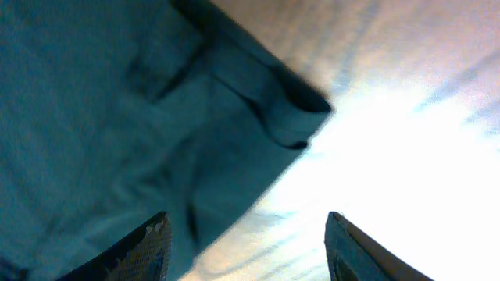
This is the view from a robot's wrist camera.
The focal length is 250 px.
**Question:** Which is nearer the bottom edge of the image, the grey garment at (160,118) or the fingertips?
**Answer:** the fingertips

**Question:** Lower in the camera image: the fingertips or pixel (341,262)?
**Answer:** pixel (341,262)

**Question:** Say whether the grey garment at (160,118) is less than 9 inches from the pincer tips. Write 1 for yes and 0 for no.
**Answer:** 1

